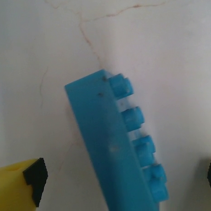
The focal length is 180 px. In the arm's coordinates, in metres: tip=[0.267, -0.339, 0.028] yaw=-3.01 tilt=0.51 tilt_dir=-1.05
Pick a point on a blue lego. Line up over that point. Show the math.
Blue lego: at (109, 142)
Where the gripper would land: (126, 167)
Offset right in the image ≈ -0.004 m
Offset up in the image ≈ 0.017 m
Image right, in the arm's axes = (cos(yaw), sin(yaw)) = (cos(-3.01), sin(-3.01)) = (-0.991, -0.131)
Image up, in the arm's axes = (-sin(yaw), cos(yaw)) = (0.131, -0.991)
Move = offset right × image right + offset up × image up = -0.004 × (-0.991, -0.131) + 0.017 × (0.131, -0.991) = (0.006, -0.016) m
New position = tip + move = (0.267, -0.339) + (0.006, -0.016) = (0.273, -0.355) m
Distance to move = √(0.006² + (-0.016)²) = 0.017 m
Lined up before the move (within 0.02 m)? 0.017 < 0.02, so yes
